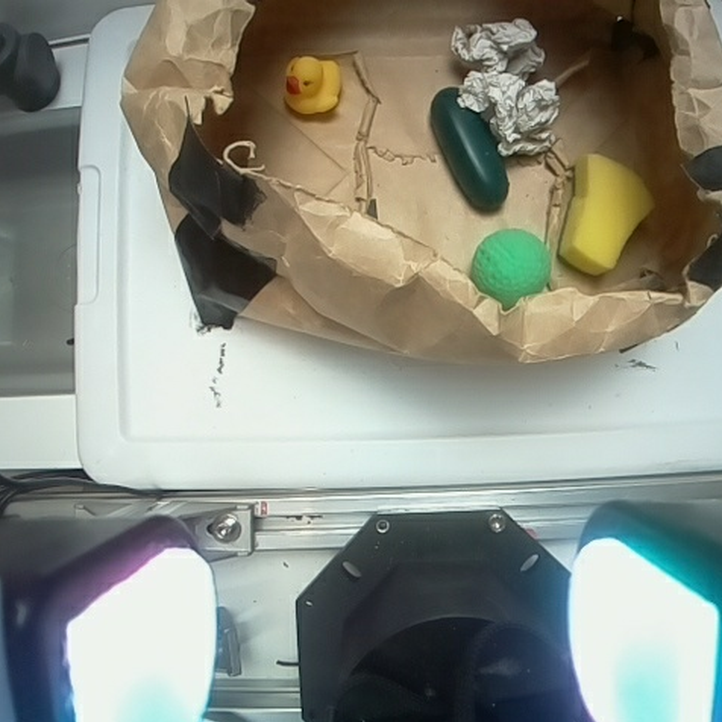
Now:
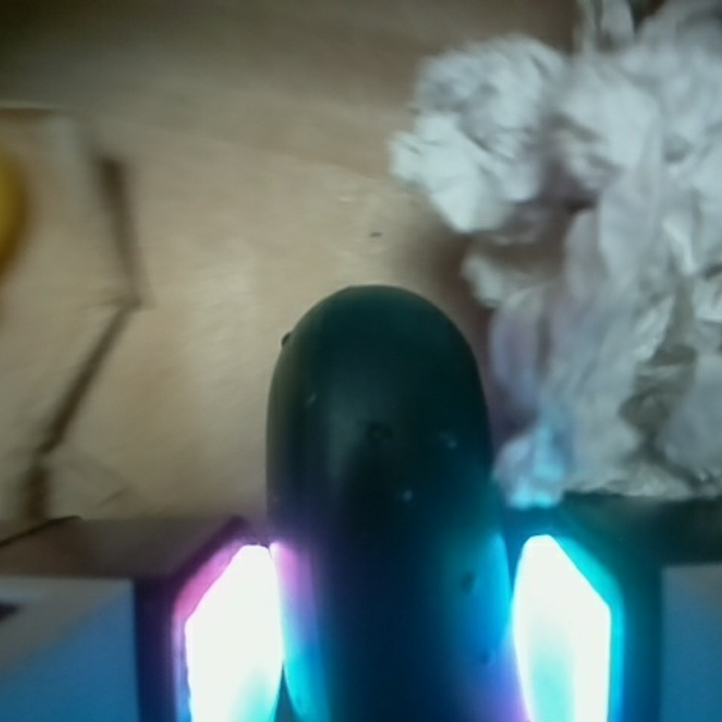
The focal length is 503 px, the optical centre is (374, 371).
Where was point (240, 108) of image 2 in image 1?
[384, 40]
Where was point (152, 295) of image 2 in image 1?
[374, 94]
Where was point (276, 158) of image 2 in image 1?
[397, 52]
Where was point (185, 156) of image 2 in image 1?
[372, 56]
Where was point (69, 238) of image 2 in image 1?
[346, 84]
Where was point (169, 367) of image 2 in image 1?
[384, 111]
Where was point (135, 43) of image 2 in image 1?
[350, 28]
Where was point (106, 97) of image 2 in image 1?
[346, 45]
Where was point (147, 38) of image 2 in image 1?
[353, 26]
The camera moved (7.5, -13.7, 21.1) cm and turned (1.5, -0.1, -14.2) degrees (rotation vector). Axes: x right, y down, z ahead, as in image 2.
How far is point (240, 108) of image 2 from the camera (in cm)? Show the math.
Match in image 1: (384, 40)
Lens distortion: too large to triangulate
Estimated depth ~ 8.0 cm
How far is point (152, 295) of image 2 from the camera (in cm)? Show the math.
Match in image 1: (374, 94)
Lens distortion: small
Corrected for the turn = (374, 94) rotated by (-1.5, 0.1, 14.2) degrees = (440, 119)
Shift in x = 440 - 152 = 288 px
Pixels from centre = 440 - 374 = 66 px
Depth = (focal length * move right - pixels from centre * move ahead) / shift = (503 * 7.5 - 66 * 21.1) / 288 = (3772.5 - 1392.6) / 288 = 2379.9 / 288 = 8.3 cm
